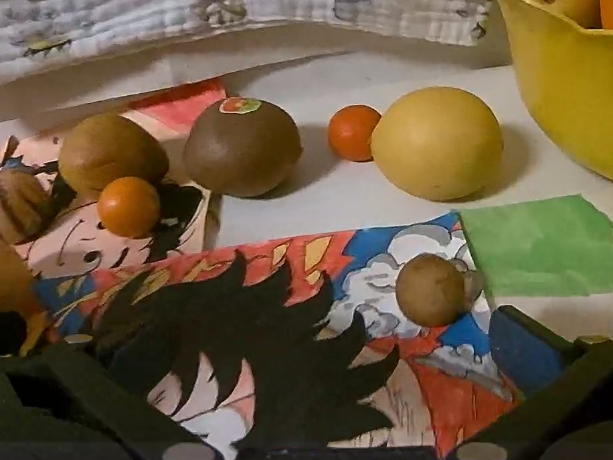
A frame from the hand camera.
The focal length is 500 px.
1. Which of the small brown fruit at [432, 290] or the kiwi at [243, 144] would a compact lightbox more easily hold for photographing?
the small brown fruit
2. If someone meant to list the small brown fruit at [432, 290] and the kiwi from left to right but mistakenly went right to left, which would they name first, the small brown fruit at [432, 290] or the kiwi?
the small brown fruit
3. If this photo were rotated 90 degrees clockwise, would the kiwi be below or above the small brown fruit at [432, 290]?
above
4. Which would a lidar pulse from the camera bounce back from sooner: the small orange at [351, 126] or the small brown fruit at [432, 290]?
the small brown fruit
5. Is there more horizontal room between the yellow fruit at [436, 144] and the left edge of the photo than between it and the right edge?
yes
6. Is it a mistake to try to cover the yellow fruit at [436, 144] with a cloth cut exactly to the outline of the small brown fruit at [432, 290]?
yes
